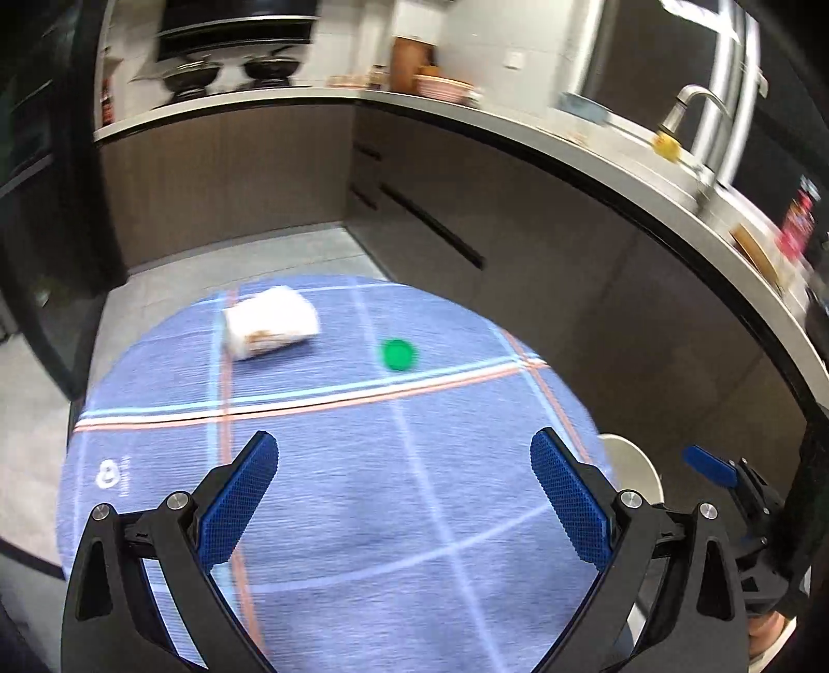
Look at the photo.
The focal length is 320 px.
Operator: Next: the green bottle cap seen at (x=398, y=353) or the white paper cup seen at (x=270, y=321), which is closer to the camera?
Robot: The white paper cup, by the look of it.
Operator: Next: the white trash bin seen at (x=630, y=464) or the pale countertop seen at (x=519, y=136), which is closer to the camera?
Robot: The white trash bin, by the look of it.
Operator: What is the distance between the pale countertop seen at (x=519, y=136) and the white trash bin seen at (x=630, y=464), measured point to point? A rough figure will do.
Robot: Close to 73 centimeters.
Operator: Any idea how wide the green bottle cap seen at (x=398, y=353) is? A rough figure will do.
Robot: Approximately 4 centimeters.
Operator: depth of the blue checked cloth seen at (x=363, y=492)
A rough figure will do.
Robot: The camera is 23 centimeters from the blue checked cloth seen at (x=363, y=492).
